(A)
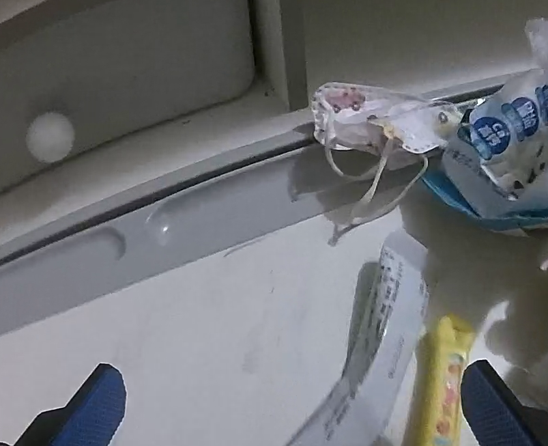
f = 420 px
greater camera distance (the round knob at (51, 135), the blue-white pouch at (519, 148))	The round knob.
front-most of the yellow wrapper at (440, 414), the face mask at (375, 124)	The yellow wrapper.
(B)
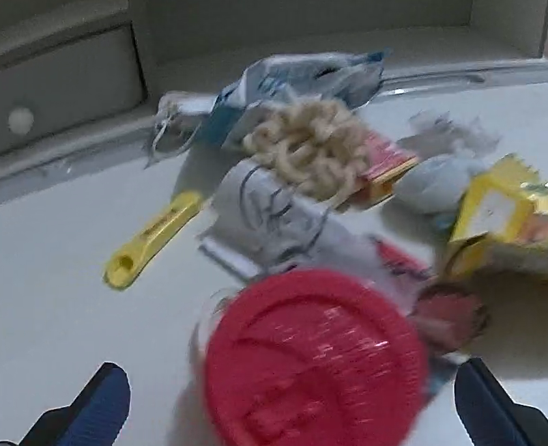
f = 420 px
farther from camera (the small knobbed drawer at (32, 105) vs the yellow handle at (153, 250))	The small knobbed drawer.
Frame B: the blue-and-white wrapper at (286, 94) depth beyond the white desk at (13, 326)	59 mm.
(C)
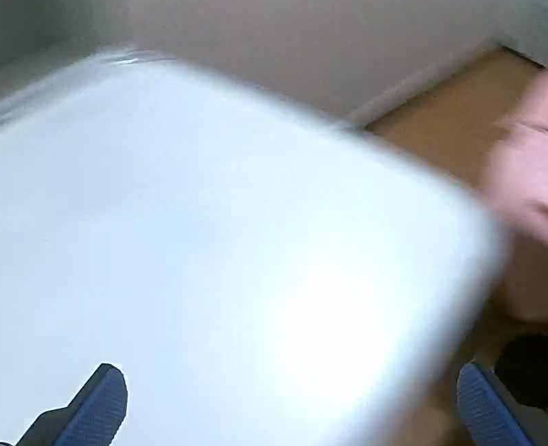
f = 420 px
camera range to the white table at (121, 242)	219 mm.
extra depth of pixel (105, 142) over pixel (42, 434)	220 mm.
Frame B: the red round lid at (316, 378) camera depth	133 mm.
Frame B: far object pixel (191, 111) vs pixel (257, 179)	Pixel (191, 111).
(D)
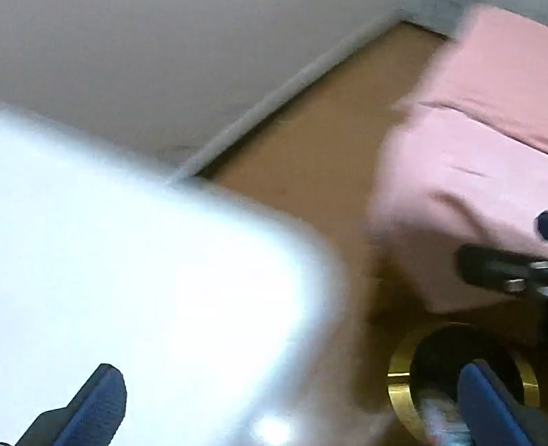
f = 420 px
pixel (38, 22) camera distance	570 mm.
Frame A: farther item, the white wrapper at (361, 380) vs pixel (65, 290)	Pixel (65, 290).
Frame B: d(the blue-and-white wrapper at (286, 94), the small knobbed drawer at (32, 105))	240 mm.
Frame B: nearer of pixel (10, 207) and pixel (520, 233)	Pixel (520, 233).
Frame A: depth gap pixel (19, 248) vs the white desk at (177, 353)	35 mm.
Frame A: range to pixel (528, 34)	148 mm.
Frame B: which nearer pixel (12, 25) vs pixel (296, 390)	Pixel (296, 390).
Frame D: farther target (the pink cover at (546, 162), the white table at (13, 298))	The pink cover.
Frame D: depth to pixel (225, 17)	1036 mm.
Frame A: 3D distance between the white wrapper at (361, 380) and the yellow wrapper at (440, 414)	32 mm.
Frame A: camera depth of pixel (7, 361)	159 mm.
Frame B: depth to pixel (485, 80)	396 mm.
